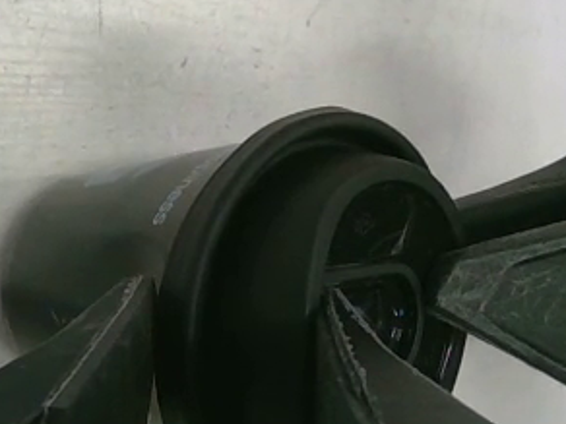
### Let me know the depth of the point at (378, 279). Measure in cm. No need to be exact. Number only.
16

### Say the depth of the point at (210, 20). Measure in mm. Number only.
259

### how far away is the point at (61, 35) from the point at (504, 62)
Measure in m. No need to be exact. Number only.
0.28

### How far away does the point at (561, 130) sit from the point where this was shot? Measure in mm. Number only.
489

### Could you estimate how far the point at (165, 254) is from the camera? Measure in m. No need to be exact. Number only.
0.15

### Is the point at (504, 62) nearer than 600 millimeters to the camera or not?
yes

